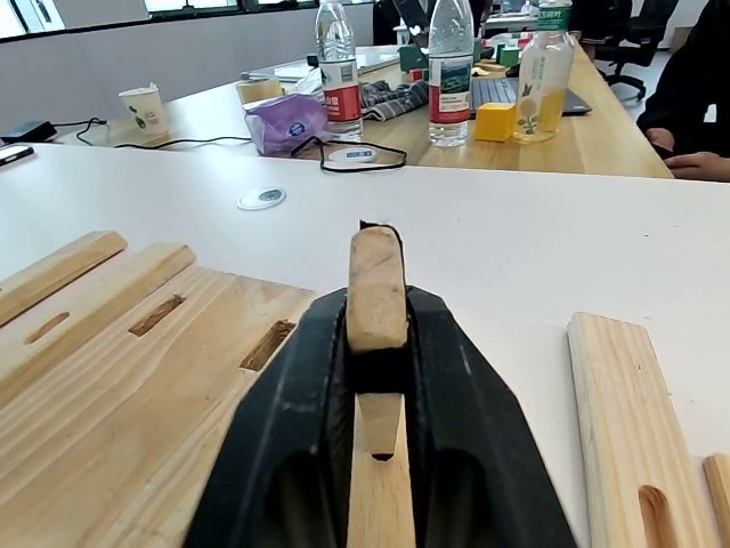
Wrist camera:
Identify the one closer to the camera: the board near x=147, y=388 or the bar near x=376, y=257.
The bar.

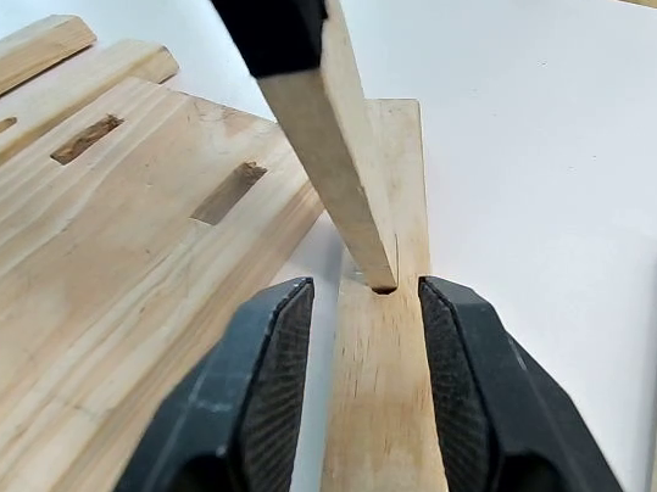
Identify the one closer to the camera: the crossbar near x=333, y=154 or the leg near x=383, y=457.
The crossbar.

